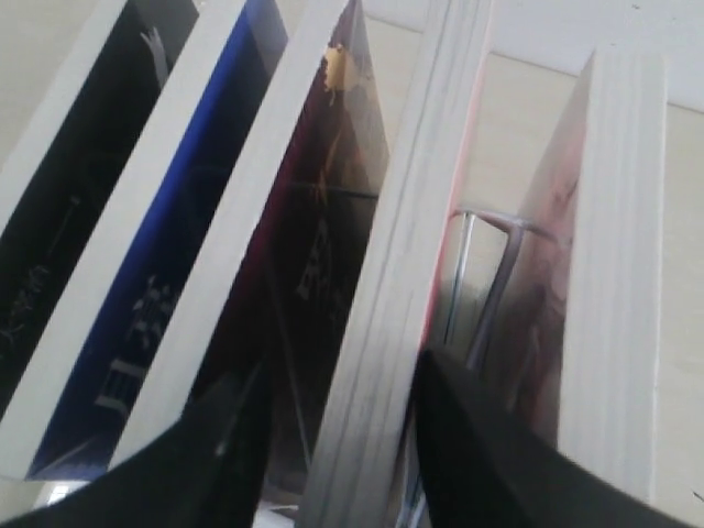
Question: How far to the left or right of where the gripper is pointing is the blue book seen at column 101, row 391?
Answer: 5.5 centimetres left

